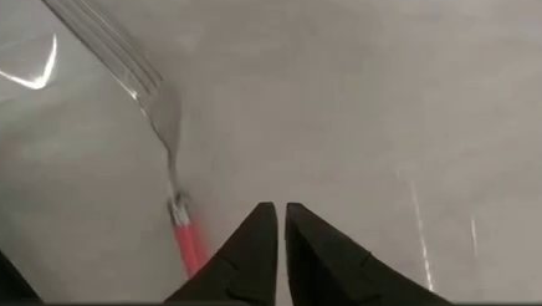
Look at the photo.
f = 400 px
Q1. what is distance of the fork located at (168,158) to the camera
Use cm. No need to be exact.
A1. 15 cm, roughly.

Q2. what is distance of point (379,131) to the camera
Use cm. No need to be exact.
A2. 15 cm, roughly.

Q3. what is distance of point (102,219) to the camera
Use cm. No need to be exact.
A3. 16 cm, roughly.

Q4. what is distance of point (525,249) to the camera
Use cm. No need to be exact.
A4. 18 cm, roughly.

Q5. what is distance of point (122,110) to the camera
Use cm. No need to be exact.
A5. 14 cm, roughly.

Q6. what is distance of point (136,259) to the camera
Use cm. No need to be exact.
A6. 18 cm, roughly.

